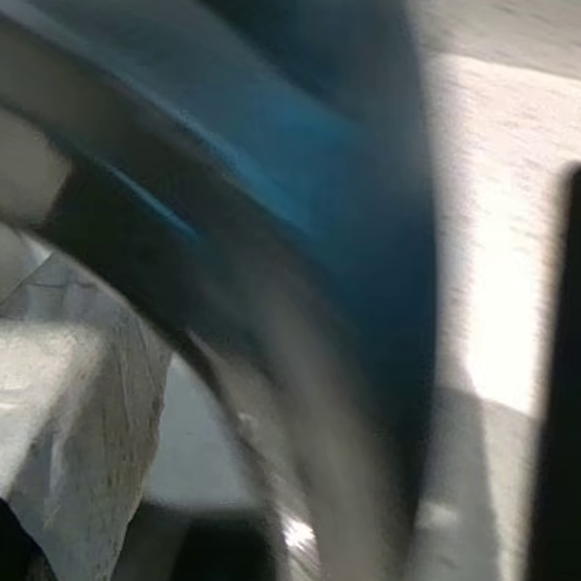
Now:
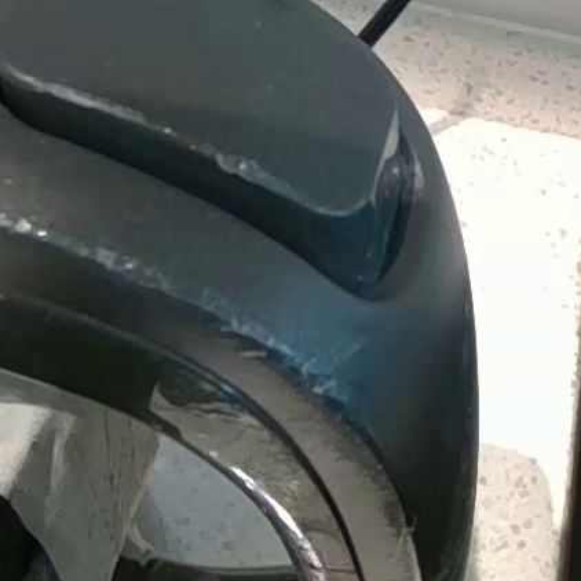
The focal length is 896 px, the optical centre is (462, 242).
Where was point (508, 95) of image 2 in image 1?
[476, 28]
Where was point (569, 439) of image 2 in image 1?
[542, 368]
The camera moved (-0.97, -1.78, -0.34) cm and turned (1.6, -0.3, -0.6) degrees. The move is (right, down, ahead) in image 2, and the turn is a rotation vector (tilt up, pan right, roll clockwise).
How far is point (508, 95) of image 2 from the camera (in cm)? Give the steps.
Match in image 1: (476, 28)
Lens distortion: small
Without the rotation = (476, 28) rotated by (-1.6, 0.3, 0.6) degrees = (483, 54)
Shift in y = 54 - 95 = -41 px
Pixels from centre = 54 - 242 = -188 px
Depth = (focal length · move down - pixels from centre · move ahead) / shift = (896 · (-1.78) - (-188) · (-0.34)) / (-41) = (-1594.88 - 63.92) / (-41) = -1658.8 / (-41) = 40.5 cm
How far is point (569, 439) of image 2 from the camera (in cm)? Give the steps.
Match in image 1: (542, 368)
Lens distortion: small
Without the rotation = (542, 368) rotated by (-1.6, 0.3, 0.6) degrees = (546, 395)
Shift in y = 395 - 439 = -44 px
Pixels from centre = 395 - 242 = 153 px
Depth = (focal length · move down - pixels from centre · move ahead) / shift = (896 · (-1.78) - 153 · (-0.34)) / (-44) = (-1594.88 - (-52.02)) / (-44) = -1542.86 / (-44) = 35.1 cm
